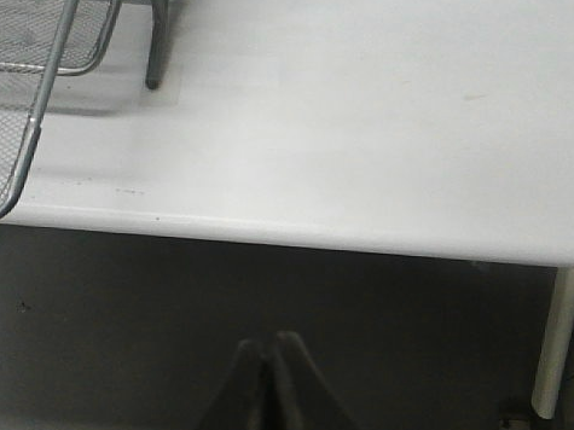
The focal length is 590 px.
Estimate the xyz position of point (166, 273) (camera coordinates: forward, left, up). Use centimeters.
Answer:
(118.2, 24.2, -11.7)

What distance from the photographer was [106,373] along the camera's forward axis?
1104mm

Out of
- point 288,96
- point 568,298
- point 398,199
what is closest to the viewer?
point 398,199

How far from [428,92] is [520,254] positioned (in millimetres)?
140

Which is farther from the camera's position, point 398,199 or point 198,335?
point 198,335

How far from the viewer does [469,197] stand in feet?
1.38

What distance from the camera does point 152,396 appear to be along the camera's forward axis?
1.09 m

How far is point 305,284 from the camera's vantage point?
1.17 meters

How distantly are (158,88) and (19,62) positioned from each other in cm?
9.9

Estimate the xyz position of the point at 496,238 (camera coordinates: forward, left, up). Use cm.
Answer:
(40.7, -14.0, -1.6)

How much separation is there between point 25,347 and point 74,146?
82.9 centimetres

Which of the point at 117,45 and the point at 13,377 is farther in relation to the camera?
the point at 13,377

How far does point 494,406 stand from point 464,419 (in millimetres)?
59

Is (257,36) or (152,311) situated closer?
(257,36)

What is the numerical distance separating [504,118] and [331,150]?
13.1 cm

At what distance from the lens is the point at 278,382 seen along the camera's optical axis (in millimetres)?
91

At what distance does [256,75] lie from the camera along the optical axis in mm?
465

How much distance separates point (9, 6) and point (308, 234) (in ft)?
1.02

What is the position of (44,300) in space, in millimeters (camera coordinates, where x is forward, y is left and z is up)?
(1165, 481, -169)

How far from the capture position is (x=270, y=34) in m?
0.48

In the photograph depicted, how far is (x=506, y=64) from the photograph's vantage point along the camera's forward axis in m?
0.47

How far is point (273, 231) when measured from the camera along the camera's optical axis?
1.340 feet

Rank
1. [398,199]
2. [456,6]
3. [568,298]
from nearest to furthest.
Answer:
1. [398,199]
2. [456,6]
3. [568,298]
